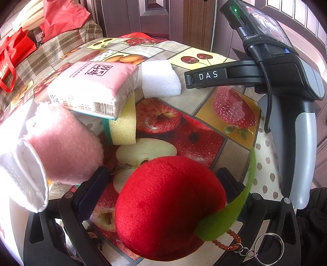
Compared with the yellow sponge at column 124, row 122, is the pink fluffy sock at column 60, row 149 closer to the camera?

yes

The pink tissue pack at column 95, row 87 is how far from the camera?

The camera is 2.8 inches from the pink tissue pack at column 95, row 87.

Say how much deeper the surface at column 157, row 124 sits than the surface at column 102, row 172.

The surface at column 157, row 124 is 1.9 inches farther back.

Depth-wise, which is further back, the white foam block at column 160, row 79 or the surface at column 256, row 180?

I'd go with the white foam block at column 160, row 79.

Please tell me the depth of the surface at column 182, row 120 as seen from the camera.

That's 5.7 inches.

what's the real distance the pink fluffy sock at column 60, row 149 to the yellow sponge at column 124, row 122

About 2.2 inches, straight-line.

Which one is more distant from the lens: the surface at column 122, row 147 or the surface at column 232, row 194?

The surface at column 122, row 147 is the farther one.

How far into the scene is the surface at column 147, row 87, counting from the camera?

6.1 inches, roughly.

